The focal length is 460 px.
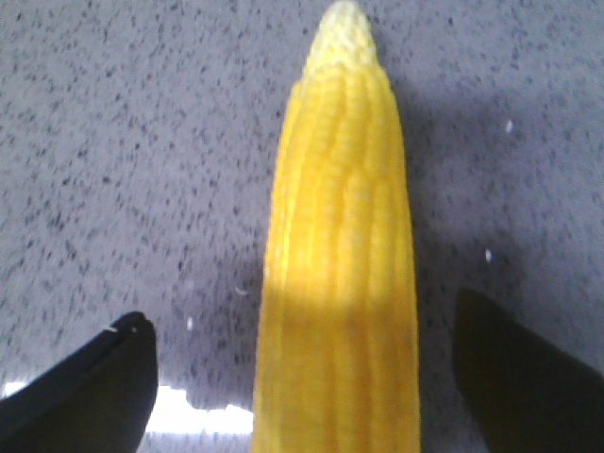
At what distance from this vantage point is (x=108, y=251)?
0.582 ft

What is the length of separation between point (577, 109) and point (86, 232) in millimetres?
200

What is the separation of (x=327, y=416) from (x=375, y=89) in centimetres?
9.9

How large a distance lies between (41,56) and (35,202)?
0.060 meters

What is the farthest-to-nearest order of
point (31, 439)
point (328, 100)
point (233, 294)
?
point (233, 294), point (328, 100), point (31, 439)

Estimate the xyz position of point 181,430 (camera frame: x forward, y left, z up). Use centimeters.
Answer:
(16.9, 4.2, -7.7)

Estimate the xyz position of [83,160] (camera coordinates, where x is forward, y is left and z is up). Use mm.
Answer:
(183, 84, 21)

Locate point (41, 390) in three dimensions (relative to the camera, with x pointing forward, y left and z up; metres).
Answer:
(0.080, 0.044, -0.030)

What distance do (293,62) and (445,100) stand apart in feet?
0.208

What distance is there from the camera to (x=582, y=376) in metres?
0.079

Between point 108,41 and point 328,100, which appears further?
point 108,41

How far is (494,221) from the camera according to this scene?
0.182 meters

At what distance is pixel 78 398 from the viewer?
0.081 meters

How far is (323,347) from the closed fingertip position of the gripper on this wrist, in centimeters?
0.9

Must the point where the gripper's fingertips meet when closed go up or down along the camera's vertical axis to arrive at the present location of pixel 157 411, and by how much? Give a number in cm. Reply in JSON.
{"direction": "down", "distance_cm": 3.9}

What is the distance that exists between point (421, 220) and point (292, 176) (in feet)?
0.211

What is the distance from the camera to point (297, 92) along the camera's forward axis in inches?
6.36

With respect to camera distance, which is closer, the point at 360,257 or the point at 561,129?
the point at 360,257

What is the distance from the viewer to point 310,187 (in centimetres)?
13.7

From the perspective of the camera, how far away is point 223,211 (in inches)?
7.10

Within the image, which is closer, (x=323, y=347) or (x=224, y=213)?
(x=323, y=347)

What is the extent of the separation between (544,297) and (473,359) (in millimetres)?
88

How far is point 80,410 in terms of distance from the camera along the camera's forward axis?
0.267 ft

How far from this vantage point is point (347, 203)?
0.435 ft

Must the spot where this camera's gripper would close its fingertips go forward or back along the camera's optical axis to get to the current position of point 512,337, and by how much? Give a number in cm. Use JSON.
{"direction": "back", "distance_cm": 2.3}

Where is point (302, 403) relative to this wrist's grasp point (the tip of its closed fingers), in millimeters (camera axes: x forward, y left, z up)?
(7, 2, -18)

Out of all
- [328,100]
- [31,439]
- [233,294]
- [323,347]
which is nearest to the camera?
[31,439]
